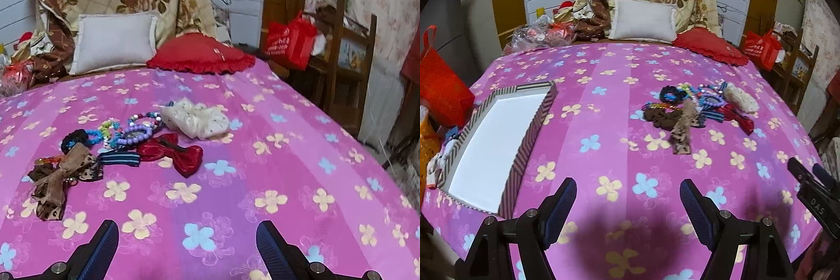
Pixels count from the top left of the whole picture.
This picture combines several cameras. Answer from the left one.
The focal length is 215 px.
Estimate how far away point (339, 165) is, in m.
0.323
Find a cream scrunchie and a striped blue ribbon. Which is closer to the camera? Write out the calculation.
Cream scrunchie: at (200, 121), depth ≈ 36.4 cm
Striped blue ribbon: at (120, 159), depth ≈ 31.9 cm
Compare the depths: 31.9 < 36.4
Closer to the camera: striped blue ribbon
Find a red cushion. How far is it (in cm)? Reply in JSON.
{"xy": [200, 55], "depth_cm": 68.0}
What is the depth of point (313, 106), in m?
0.519
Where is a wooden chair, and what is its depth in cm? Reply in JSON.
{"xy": [333, 59], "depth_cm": 79.9}
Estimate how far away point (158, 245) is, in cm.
22.2
